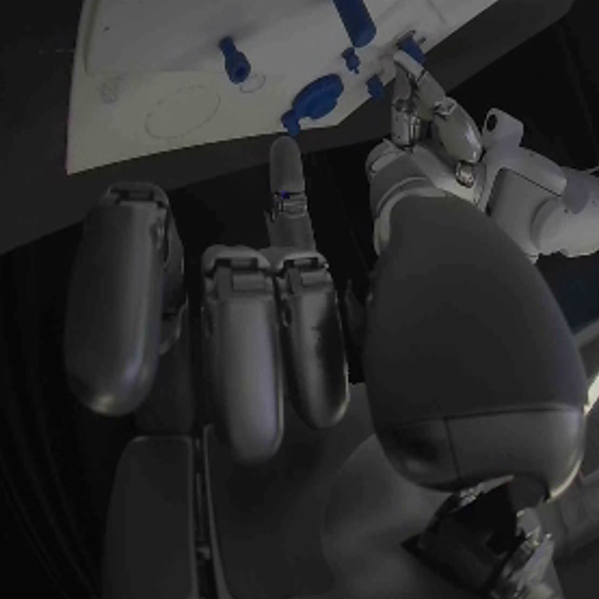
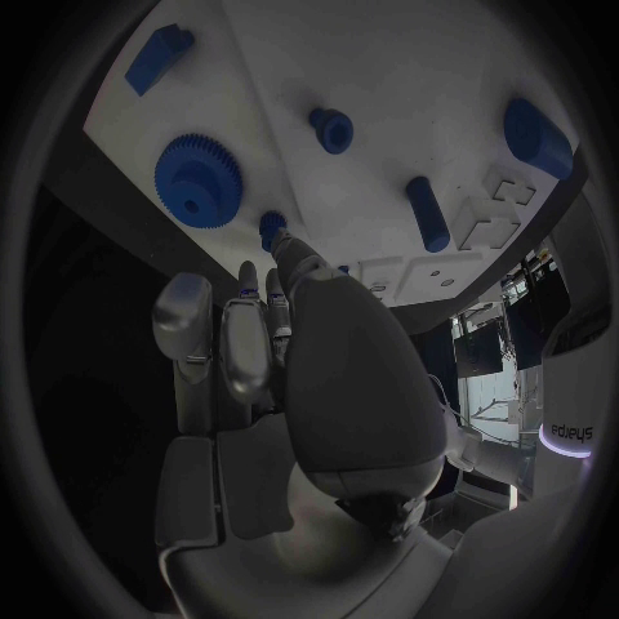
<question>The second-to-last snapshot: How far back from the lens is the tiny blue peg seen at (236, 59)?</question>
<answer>Roughly 13.2 centimetres.</answer>
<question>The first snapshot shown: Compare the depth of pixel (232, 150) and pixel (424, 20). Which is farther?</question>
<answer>Looks like pixel (232, 150).</answer>
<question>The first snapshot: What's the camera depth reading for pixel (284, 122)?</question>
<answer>Its depth is about 31.1 centimetres.</answer>
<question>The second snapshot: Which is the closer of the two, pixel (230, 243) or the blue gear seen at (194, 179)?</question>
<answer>Looks like the blue gear seen at (194, 179).</answer>
